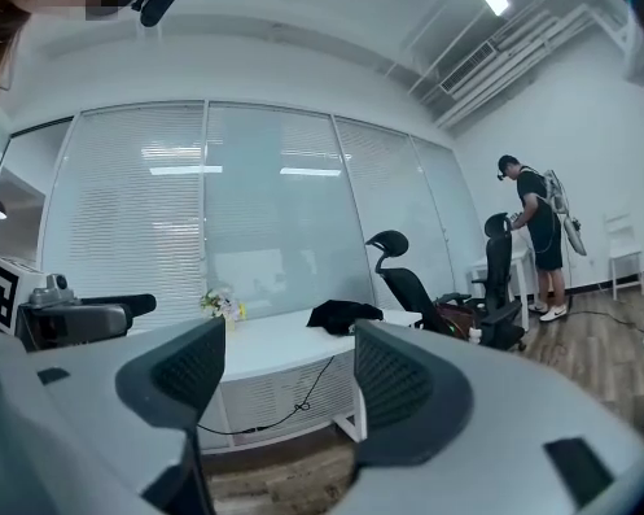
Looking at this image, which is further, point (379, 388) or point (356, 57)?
point (356, 57)

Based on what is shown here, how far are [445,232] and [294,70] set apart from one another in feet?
7.687

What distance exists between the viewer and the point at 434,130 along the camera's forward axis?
242.8 cm

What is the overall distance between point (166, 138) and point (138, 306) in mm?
1363

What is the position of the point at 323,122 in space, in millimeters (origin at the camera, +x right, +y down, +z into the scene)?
(48, -1190, 1500)

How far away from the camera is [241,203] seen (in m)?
1.096

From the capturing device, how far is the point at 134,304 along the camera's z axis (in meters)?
0.180

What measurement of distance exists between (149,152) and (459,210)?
3176 mm

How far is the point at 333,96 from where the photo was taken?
1.608 m

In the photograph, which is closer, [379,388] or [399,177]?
[379,388]

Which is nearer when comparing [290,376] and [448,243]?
[290,376]

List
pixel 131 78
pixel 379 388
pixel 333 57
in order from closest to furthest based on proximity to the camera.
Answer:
pixel 379 388 < pixel 131 78 < pixel 333 57

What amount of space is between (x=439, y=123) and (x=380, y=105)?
49.31 inches

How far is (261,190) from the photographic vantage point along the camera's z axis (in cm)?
116.4

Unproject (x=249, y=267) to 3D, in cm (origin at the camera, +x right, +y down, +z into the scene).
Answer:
(-41.2, 6.7, 107.7)

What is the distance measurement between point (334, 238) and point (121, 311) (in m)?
1.292

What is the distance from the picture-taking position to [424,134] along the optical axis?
7.343 ft

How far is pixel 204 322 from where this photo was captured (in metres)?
0.082

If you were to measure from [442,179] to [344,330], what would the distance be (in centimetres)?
242.8

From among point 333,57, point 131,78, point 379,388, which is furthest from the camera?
point 333,57

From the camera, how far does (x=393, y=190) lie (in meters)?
1.730

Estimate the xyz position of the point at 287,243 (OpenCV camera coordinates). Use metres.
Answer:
(-0.216, -0.087, 1.203)

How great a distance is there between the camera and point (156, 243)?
2.762 ft
